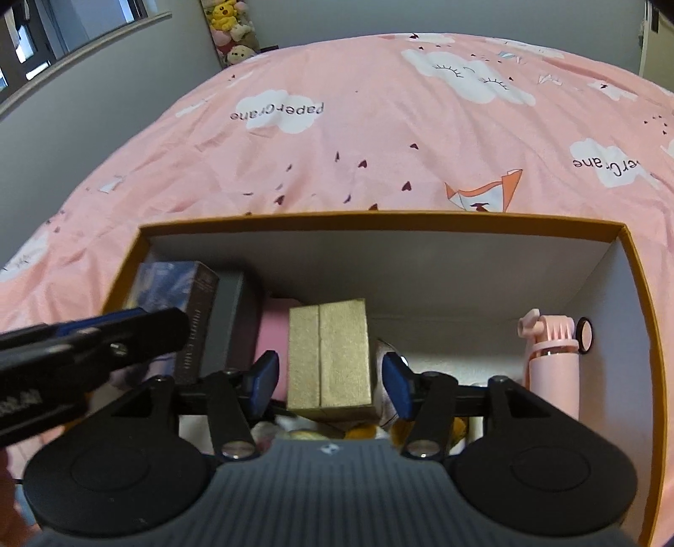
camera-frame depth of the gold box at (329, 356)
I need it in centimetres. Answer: About 13.0 cm.
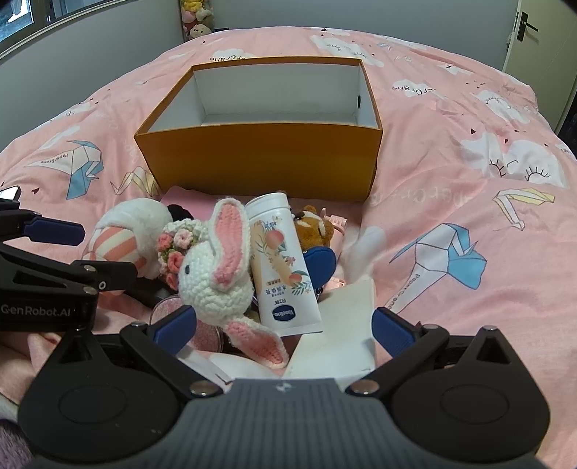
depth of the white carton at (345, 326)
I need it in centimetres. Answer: About 18.9 cm.
